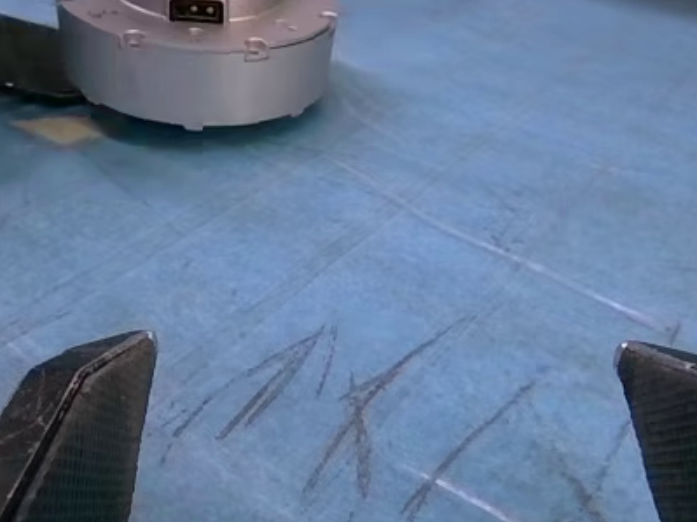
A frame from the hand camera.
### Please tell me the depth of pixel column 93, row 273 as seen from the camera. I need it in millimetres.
Around 164 millimetres

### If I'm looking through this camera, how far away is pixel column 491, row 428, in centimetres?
Around 13.6 centimetres

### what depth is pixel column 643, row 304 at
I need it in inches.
Around 6.7 inches

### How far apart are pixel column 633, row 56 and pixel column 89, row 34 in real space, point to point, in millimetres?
Around 221 millimetres

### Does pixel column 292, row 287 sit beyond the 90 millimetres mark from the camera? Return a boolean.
True

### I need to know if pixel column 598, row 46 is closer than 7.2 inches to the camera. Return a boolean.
False

